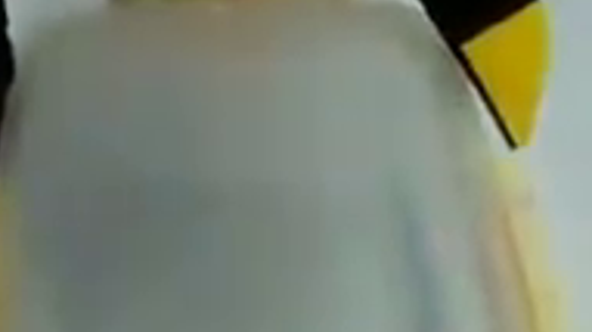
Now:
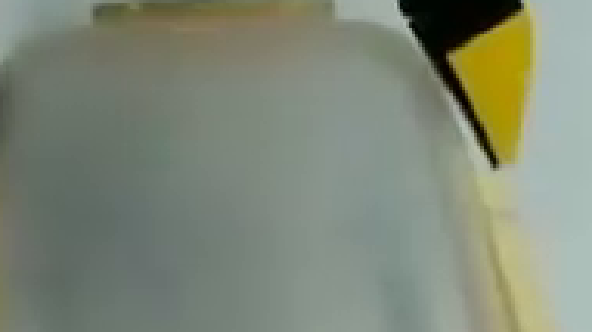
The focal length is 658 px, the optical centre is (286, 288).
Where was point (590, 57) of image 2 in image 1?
out of view
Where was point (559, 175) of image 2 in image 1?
[587, 142]
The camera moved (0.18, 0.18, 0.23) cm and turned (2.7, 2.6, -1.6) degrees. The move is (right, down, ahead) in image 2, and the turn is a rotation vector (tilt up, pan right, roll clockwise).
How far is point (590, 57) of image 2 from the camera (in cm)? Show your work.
Match in image 1: out of view, so can't triangulate
Depth ≈ 28.1 cm
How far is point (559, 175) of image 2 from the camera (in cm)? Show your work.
Match in image 1: (587, 142)
Lens distortion: too large to triangulate
Depth ≈ 24.2 cm
